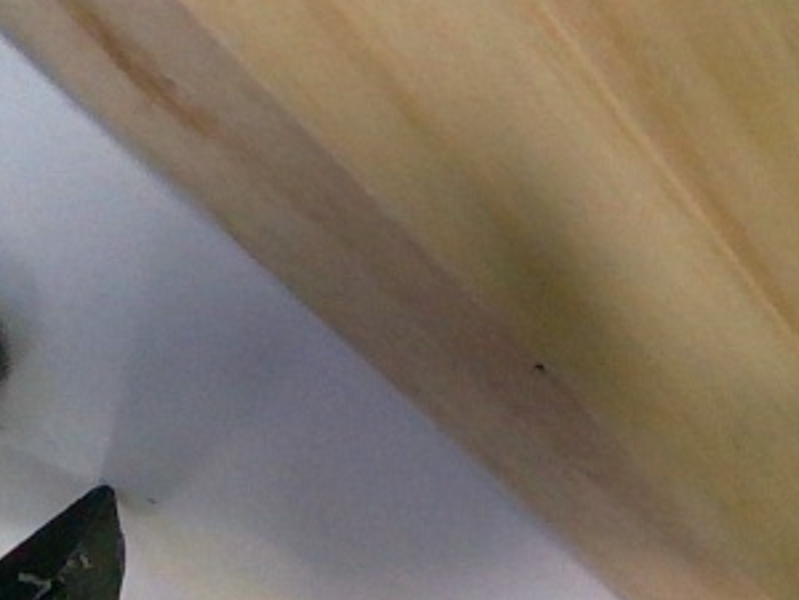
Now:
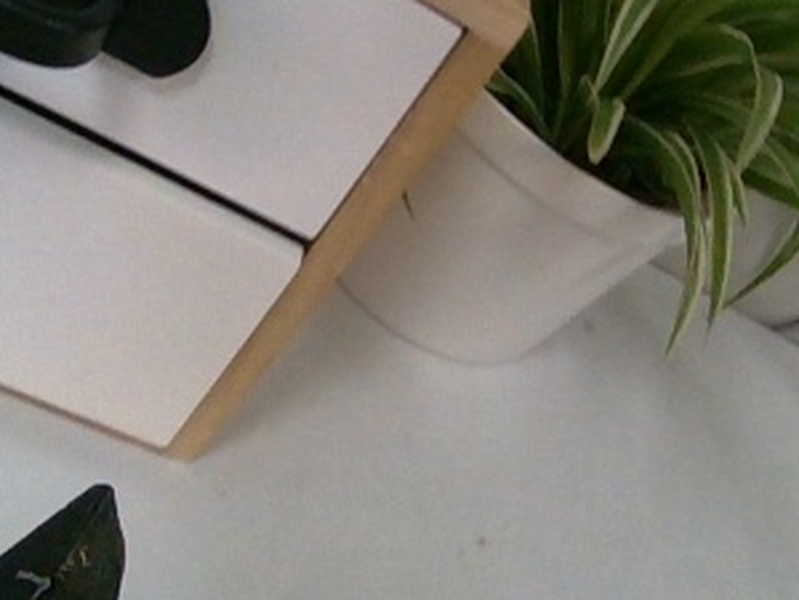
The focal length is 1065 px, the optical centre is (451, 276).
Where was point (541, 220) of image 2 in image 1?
hidden
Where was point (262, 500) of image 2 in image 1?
out of view
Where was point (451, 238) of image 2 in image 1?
hidden
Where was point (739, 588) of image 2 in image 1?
out of view
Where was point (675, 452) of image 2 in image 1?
out of view
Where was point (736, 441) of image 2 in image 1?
out of view
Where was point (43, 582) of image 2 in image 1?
on the gripper
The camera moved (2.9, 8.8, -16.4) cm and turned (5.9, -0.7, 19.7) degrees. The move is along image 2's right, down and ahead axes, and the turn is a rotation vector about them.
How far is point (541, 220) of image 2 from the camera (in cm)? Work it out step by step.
Match in image 1: hidden, so can't triangulate
Depth: about 42.4 cm
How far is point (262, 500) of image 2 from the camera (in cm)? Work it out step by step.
Match in image 1: out of view, so can't triangulate
Depth: about 38.9 cm
